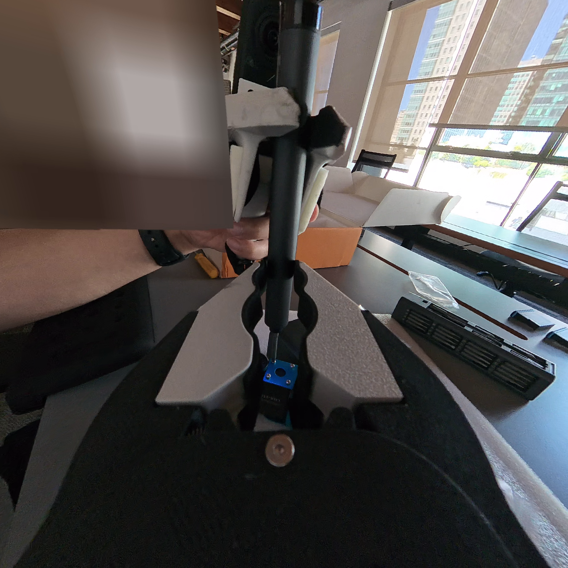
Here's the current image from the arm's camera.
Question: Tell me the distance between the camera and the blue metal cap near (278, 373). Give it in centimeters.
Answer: 18.4 cm

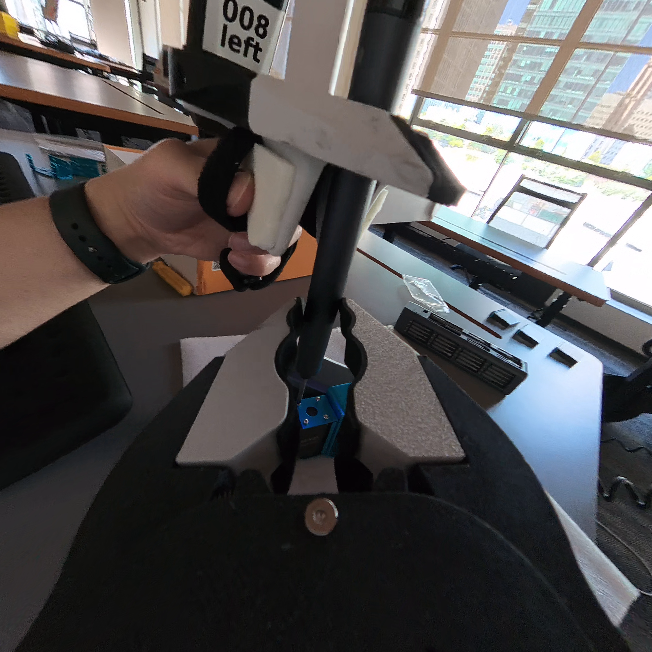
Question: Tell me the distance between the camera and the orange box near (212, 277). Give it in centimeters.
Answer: 33.6 cm

